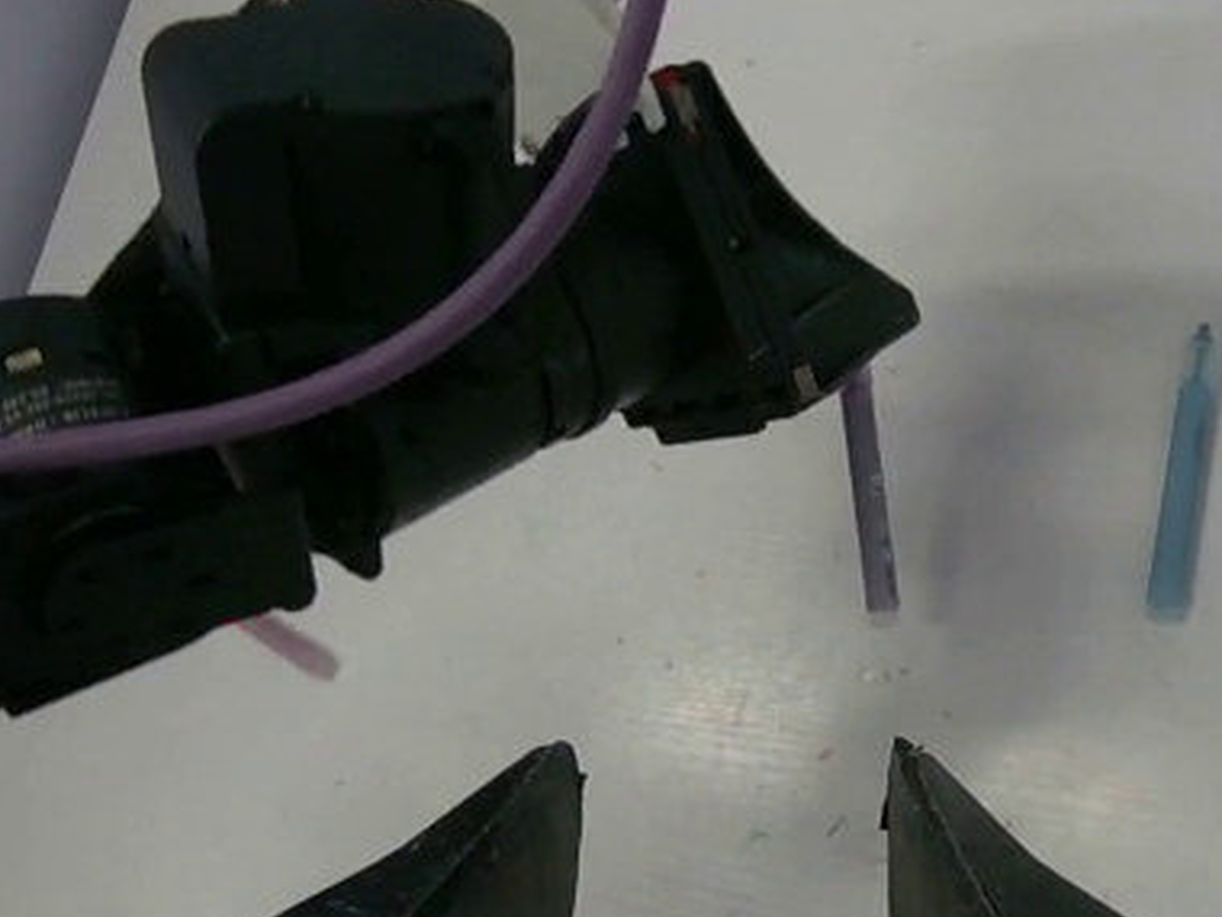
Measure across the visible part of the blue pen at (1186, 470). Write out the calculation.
Physical size ≈ 10.6 cm
Opposite edges: (1167, 619), (1205, 325)
Apparent size = √((1205 - 1167)² + (619 - 325)²) = 296 px
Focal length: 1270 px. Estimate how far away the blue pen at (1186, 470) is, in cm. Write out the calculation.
Depth = focal length × physical size / apparent size = 1270 × 10.6 / 296 = 45.5 cm
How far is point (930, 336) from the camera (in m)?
0.493
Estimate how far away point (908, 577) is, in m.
0.470
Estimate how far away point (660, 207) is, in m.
0.329
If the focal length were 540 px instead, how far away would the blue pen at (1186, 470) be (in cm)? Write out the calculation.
Depth = focal length × physical size / apparent size = 540 × 10.6 / 296 = 19.3 cm
